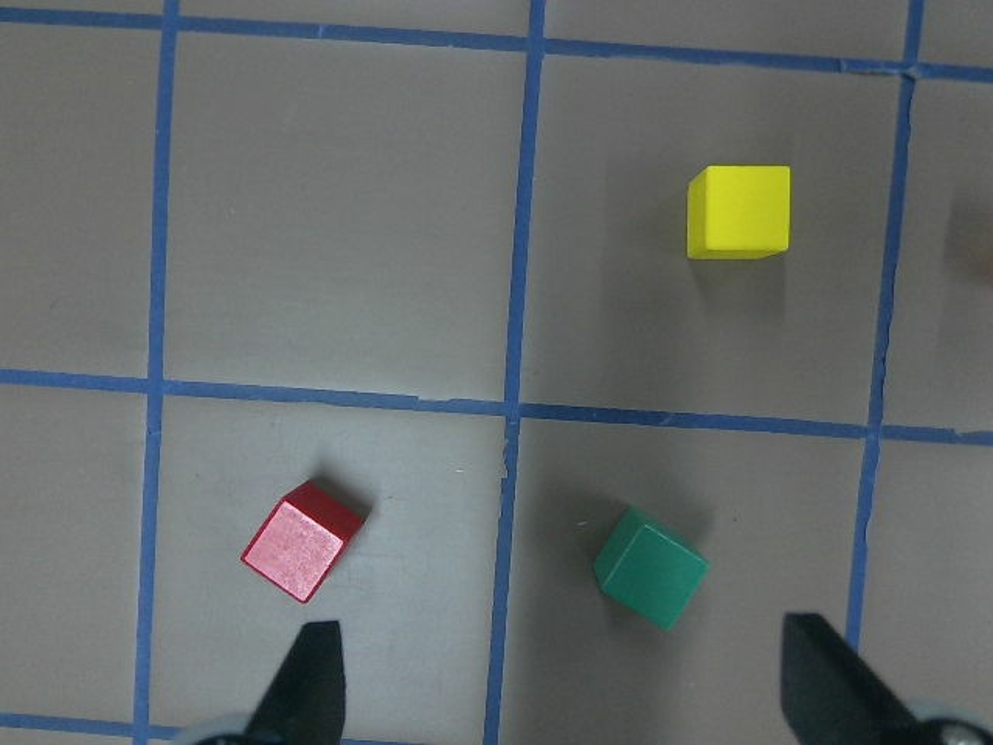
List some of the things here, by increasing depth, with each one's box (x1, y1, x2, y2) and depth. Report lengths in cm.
- yellow cube: [687, 165, 791, 259], 42.4 cm
- red cube: [242, 483, 363, 602], 43.3 cm
- green cube: [594, 508, 709, 629], 43.3 cm

